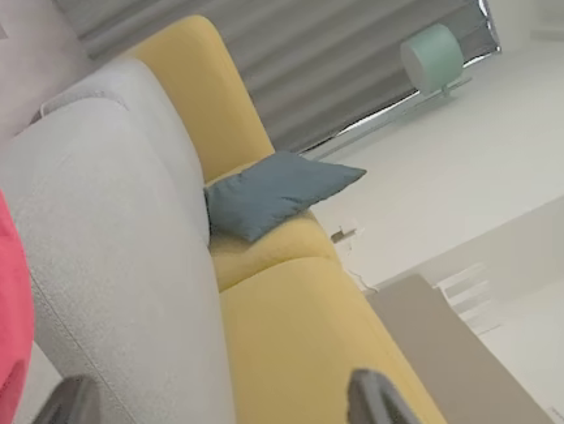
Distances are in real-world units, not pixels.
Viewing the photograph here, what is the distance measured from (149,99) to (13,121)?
432 mm

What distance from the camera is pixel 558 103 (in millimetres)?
2835

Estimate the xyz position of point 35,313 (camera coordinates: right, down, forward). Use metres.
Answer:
(-0.238, 0.096, 0.594)

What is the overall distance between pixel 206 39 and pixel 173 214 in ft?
5.626

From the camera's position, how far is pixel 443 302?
1864mm

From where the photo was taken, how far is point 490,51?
13.119ft

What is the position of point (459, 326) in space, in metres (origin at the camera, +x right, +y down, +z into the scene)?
(0.472, 0.308, 1.720)

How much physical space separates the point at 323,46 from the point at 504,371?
267.0cm

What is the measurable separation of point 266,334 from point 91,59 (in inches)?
104.00

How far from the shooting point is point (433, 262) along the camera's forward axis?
209.3cm

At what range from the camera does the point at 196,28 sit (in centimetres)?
289.7

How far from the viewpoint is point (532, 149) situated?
252.7 cm

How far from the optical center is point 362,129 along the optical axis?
381.2cm

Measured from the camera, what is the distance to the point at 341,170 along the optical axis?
2114 mm

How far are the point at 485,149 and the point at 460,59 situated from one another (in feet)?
2.651

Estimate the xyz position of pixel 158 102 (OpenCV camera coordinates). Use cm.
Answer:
(-42.7, -36.9, 227.0)

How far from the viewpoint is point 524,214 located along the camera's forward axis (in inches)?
82.18
